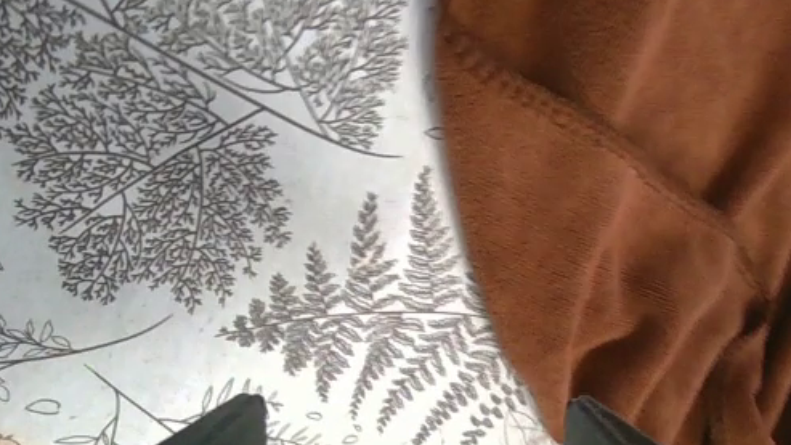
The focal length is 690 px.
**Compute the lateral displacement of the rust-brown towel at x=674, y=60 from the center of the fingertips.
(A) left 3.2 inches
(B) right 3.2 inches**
(B)

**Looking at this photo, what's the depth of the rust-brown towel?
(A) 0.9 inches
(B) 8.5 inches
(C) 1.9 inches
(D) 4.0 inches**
(B)

